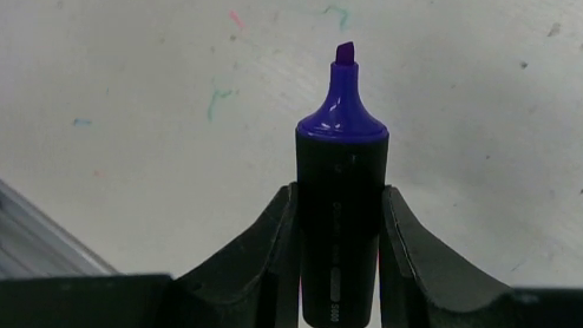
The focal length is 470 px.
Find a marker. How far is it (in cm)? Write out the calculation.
Position in the image: (336, 244)
Endpoints: (297, 188), (384, 188)
Apparent span = 384 − 297 = 87 px
Real span ≈ 2.6 cm
Depth = focal length × real span ÷ apparent span = 470 × 2.6 ÷ 87 = 14.0 cm
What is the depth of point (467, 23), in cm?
22.4
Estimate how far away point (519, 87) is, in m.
0.22
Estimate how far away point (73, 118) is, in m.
0.32
